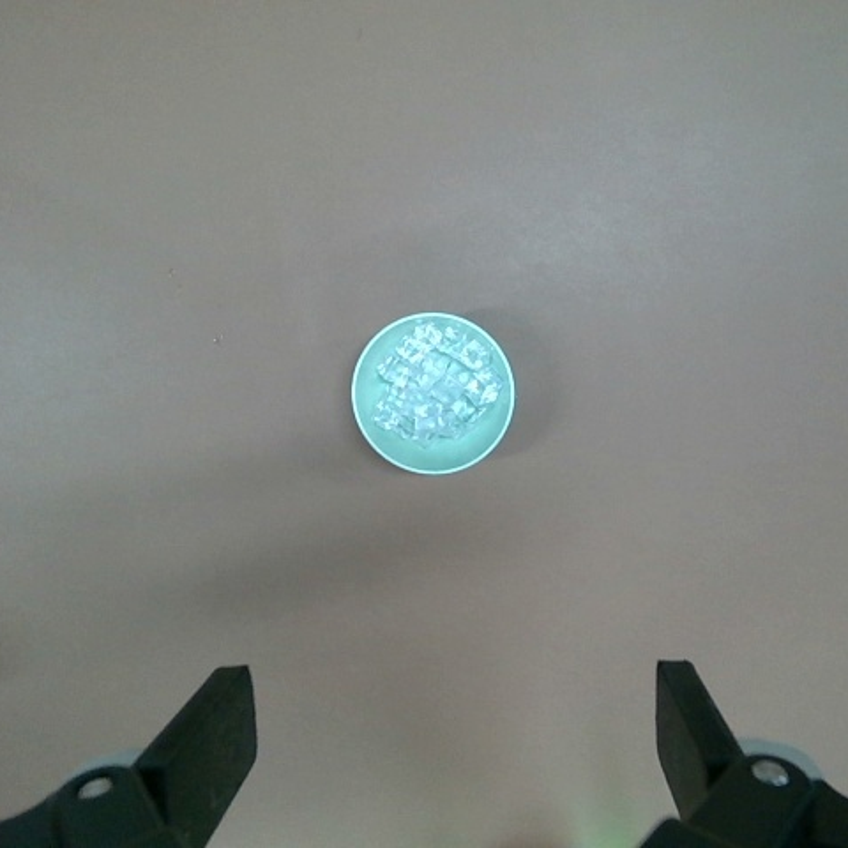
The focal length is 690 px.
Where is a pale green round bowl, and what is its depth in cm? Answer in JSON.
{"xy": [364, 414], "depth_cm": 57.6}
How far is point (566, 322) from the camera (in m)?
0.604
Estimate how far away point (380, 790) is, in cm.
68.0
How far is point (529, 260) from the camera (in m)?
0.595
